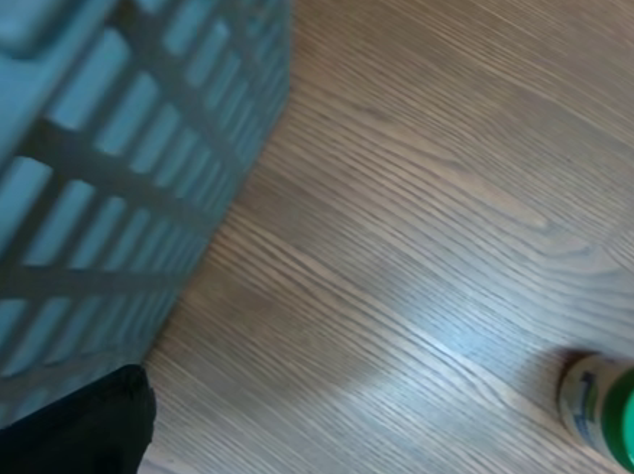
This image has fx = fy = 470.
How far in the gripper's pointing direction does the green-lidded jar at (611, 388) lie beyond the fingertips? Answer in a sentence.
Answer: The forward distance from the fingertips along the tool axis to the green-lidded jar at (611, 388) is 5.4 in.
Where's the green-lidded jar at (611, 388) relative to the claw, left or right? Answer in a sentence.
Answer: The green-lidded jar at (611, 388) lies to the gripper's right.
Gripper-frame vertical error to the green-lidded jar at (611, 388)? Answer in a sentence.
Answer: The gripper's vertical error to the green-lidded jar at (611, 388), expressed in its own frame, is 5.3 in down.
